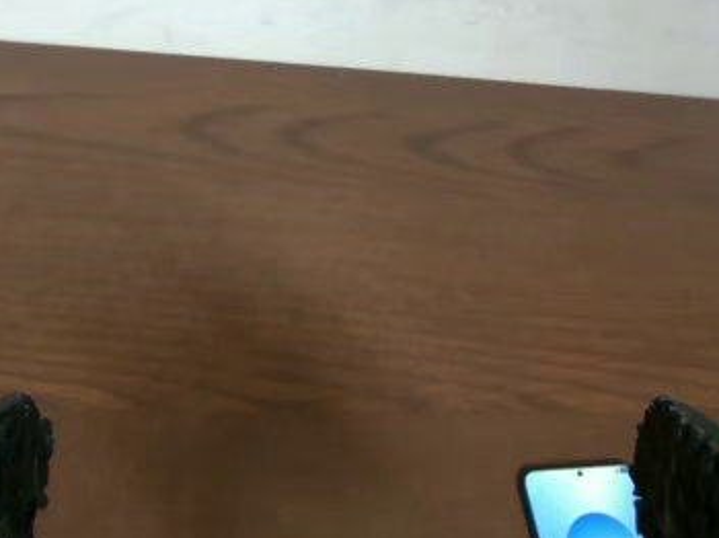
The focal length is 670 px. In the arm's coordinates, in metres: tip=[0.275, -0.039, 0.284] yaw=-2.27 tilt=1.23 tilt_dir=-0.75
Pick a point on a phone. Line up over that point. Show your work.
Phone: pixel (578, 497)
Going straight down, the gripper lands: below the image
Error right in the image ≈ 0.180 m
Error up in the image ≈ 0.104 m
Image right, in the arm's axes = (cos(yaw), sin(yaw)) = (cos(-2.27), sin(-2.27)) = (-0.644, -0.765)
Image up, in the arm's axes = (-sin(yaw), cos(yaw)) = (0.765, -0.644)
Move = error right · image right + error up · image up = 0.180 · (-0.644, -0.765) + 0.104 · (0.765, -0.644) = (-0.036, -0.205) m
Goal = tip + move = (0.275, -0.039) + (-0.036, -0.205) = (0.239, -0.244) m
Length of the move = √((-0.036)² + (-0.205)²) = 0.208 m
Lined up before moving (within 0.02 m)? 0.208 ≥ 0.02, so no
